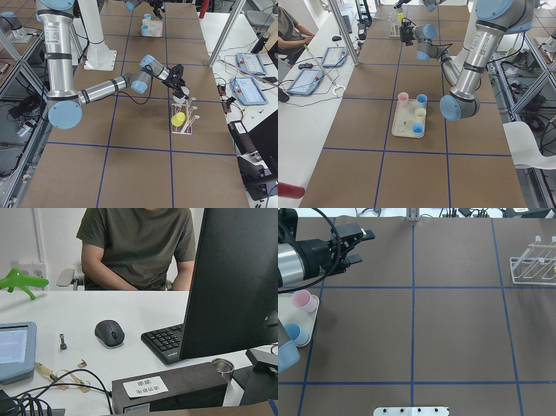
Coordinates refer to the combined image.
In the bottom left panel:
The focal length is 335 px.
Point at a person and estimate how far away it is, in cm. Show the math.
Location: (140, 232)
Endpoints: (77, 235), (194, 235)
Apparent size = 194 − 77 = 117 px
Actual size ≈ 51.2 cm
Depth = focal length × actual size ÷ apparent size = 335 × 51.2 ÷ 117 = 146.6 cm
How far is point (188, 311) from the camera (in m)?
0.573
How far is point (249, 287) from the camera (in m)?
0.587
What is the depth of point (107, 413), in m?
0.690
